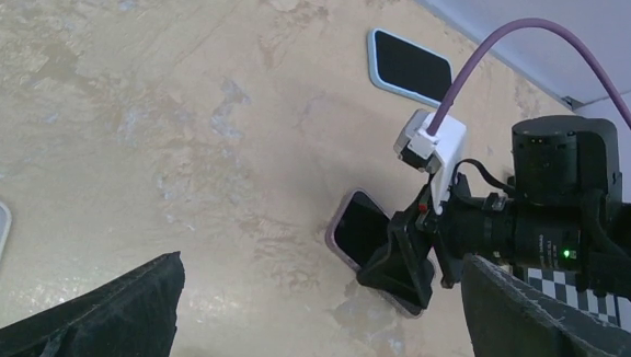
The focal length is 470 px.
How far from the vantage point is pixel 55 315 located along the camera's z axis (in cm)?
9.6

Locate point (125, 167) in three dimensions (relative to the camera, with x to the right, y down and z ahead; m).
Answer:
(-0.144, -0.009, 0.368)

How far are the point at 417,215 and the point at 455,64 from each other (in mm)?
369

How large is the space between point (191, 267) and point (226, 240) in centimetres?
3.8

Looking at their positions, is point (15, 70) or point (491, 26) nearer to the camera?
point (15, 70)

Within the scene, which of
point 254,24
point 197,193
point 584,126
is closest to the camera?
point 584,126

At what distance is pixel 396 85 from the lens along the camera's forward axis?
0.572 metres

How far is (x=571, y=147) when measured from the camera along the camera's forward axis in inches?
12.73

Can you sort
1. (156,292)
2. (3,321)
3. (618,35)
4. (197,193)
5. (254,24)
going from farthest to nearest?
(618,35) > (254,24) > (197,193) > (3,321) > (156,292)

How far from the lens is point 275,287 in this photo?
42.0 cm

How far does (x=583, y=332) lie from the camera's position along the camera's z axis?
0.081m

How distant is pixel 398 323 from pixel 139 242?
11.08 inches

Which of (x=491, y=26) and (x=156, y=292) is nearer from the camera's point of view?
(x=156, y=292)

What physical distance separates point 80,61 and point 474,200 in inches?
13.06

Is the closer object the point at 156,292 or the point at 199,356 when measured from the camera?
the point at 156,292

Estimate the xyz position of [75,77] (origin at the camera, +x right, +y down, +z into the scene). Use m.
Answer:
(-0.178, -0.075, 0.361)

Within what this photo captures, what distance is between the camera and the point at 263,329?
1.323 ft

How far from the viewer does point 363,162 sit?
0.521m

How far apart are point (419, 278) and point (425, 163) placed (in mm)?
109

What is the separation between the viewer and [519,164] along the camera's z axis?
34.5cm

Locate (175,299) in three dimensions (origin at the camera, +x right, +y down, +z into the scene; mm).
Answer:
(-41, 36, 142)

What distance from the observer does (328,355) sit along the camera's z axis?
0.435m

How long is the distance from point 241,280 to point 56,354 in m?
0.324
